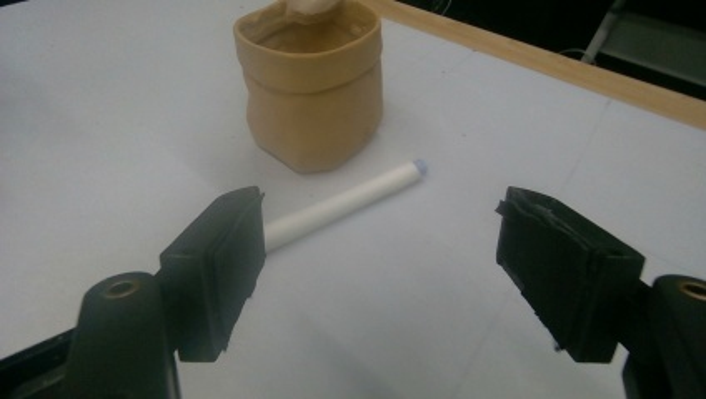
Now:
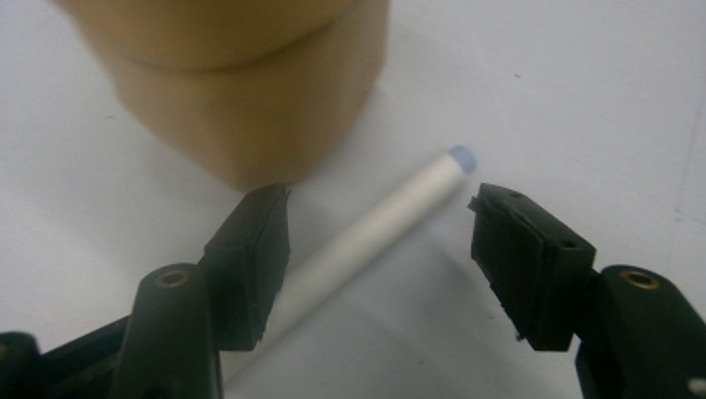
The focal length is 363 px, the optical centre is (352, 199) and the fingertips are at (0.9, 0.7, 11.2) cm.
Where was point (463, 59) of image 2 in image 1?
[432, 124]
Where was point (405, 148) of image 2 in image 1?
[390, 162]
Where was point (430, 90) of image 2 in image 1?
[409, 137]
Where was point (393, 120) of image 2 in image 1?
[384, 149]
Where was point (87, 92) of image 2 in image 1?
[224, 123]
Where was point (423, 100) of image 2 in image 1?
[404, 141]
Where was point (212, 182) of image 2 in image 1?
[283, 167]
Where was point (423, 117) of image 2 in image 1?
[402, 148]
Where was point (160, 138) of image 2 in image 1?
[260, 142]
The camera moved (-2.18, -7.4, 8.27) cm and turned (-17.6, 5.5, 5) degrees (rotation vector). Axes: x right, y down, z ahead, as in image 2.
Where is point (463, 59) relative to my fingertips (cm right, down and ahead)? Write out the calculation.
Match in image 1: (432, 124)
Lens distortion: small
Corrected for the turn = (432, 124) rotated by (17.6, -5.5, -5) degrees = (391, -8)
Shift in x = 391 − 463 = -72 px
Pixels from centre = 391 − 352 = 39 px
Depth = (focal length × move right − pixels from centre × move ahead) ÷ shift = (363 × (-2.18) − 39 × 8.27) ÷ (-72) = (-791.34 − 322.53) ÷ (-72) = -1113.87 ÷ (-72) = 15.5 cm
Right of the camera = (x − centre x) × depth ÷ focal length = (463 − 352) × 15.5 ÷ 363 = 4.7 cm
Down from the camera = (y − centre y) × depth ÷ focal length = (59 − 199) × 15.5 ÷ 363 = -6.0 cm
Offset = (right, down, depth) − fingertips = (4.7, -6.0, 15.5) − (0.9, 0.7, 11.2) = (3.8, -6.7, 4.3) cm
If I closed now, would that point be between the fingertips? no
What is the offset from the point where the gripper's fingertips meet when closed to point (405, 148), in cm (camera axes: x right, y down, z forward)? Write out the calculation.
Match in image 1: (390, 162)
Lens distortion: small
Corrected for the turn = (390, 162) rotated by (17.6, -5.5, -5) degrees = (348, 40)
Shift in y = 40 − 148 = -108 px
Pixels from centre = 40 − 199 = -159 px
Depth = (focal length × move down − pixels from centre × move ahead) ÷ shift = (363 × (-7.4) − (-159) × 8.27) ÷ (-108) = (-2686.2 − (-1314.93)) ÷ (-108) = -1371.27 ÷ (-108) = 12.7 cm
Right of the camera = (x − centre x) × depth ÷ focal length = (405 − 352) × 12.7 ÷ 363 = 1.9 cm
Down from the camera = (y − centre y) × depth ÷ focal length = (148 − 199) × 12.7 ÷ 363 = -1.8 cm
Offset = (right, down, depth) − fingertips = (1.9, -1.8, 12.7) − (0.9, 0.7, 11.2) = (1.0, -2.5, 1.5) cm
If I closed now, would that point be between the fingertips? no
